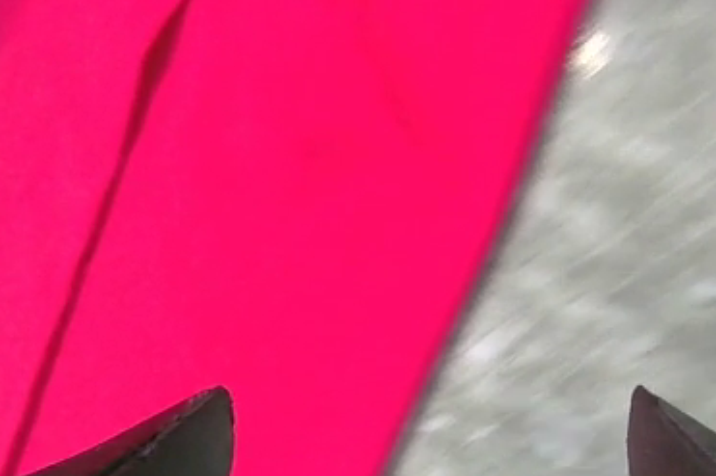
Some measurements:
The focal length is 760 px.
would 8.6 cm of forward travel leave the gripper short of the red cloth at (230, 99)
Yes.
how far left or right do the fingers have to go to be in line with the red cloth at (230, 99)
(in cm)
Approximately 7.6 cm left.
